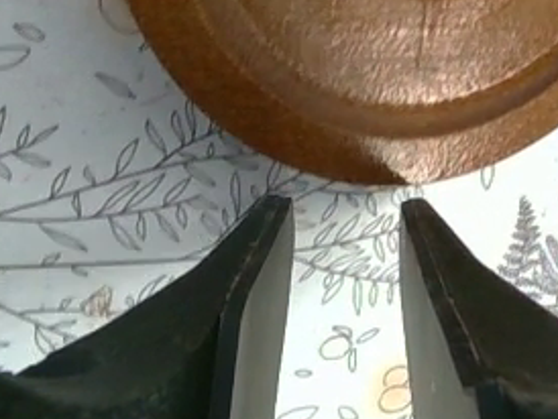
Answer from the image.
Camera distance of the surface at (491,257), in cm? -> 17.4
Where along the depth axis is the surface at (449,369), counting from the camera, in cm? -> 7.6
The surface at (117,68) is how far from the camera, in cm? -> 13.0
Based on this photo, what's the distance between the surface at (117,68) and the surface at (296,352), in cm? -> 7.2
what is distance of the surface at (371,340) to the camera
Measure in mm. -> 175
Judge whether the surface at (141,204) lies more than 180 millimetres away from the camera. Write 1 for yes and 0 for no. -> 0
